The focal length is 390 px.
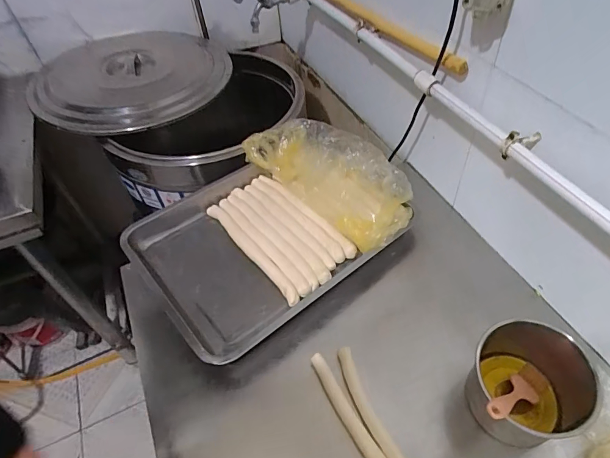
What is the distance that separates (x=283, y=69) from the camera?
3.599 ft

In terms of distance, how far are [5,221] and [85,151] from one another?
2.138ft

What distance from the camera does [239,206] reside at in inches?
31.18

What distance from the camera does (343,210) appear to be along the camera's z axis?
717mm

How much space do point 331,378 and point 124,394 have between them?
42.74 inches

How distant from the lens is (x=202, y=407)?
0.581 m

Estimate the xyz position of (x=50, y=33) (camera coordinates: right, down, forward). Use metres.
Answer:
(-0.710, -0.551, 1.177)

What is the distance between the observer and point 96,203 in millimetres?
1497

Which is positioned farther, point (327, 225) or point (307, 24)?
point (307, 24)

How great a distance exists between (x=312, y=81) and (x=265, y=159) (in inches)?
21.31

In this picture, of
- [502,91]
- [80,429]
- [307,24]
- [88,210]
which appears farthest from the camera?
[88,210]

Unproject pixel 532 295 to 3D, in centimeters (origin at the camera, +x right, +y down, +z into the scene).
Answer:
(38.0, 11.1, 62.6)

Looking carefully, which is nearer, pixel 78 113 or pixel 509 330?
pixel 509 330

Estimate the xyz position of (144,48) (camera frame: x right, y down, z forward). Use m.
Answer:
(-0.418, -0.473, 1.075)

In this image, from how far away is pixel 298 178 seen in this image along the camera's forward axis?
30.59 inches

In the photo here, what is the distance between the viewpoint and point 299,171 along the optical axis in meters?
0.764

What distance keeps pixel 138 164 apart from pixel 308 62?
2.068ft

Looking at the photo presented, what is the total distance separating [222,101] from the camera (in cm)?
152.4

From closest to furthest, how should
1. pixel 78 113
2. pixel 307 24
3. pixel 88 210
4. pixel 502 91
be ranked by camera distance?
pixel 502 91
pixel 78 113
pixel 307 24
pixel 88 210

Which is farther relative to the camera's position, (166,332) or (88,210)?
(88,210)

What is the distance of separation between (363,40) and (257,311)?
0.530 m

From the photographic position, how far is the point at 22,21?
115.2 centimetres

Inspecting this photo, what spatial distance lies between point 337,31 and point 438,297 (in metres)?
0.582
